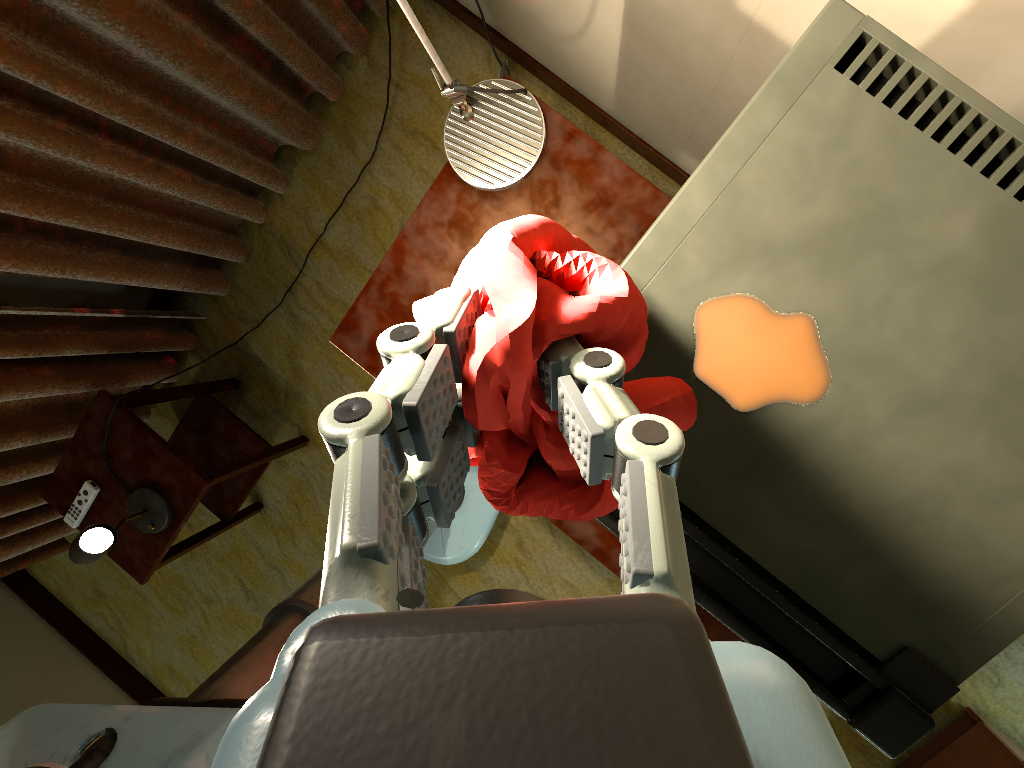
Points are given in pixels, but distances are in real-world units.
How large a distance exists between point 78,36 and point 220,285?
0.801 m

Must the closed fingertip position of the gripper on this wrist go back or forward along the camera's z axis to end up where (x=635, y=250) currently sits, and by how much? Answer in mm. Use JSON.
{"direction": "forward", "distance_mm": 199}

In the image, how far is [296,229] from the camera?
1711mm

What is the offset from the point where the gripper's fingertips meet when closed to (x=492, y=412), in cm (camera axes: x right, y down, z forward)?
(-0.4, 1.7, -2.0)

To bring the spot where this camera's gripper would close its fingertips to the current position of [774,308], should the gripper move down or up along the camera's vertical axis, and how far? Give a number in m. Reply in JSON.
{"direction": "up", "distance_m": 0.047}

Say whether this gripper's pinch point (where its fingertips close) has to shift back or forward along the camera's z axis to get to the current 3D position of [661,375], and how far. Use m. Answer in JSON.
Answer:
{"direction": "forward", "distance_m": 0.207}

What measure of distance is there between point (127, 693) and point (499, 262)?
2906 mm

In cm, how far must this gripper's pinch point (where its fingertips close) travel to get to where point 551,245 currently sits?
6.4

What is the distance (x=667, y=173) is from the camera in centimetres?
145.7

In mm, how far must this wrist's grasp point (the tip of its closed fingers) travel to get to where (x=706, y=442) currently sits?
263

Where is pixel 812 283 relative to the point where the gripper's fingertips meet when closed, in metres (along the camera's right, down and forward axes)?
(0.218, -0.064, 0.181)

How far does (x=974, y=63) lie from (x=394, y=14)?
1.641m

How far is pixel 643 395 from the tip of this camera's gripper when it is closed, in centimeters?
4.7

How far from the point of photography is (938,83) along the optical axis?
0.301m

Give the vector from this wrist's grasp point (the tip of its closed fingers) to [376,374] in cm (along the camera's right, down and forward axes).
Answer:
(-27.3, -1.1, 77.2)

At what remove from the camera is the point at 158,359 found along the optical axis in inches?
68.67

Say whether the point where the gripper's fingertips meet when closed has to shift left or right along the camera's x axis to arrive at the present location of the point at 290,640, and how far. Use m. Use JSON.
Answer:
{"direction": "left", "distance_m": 0.026}

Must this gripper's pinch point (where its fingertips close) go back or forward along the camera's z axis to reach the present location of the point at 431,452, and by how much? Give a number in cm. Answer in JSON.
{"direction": "back", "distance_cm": 4.1}

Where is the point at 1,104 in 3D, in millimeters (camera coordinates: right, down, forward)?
(-1031, -565, 916)

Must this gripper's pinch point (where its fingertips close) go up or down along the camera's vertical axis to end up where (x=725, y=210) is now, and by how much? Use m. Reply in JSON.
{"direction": "up", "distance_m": 0.118}
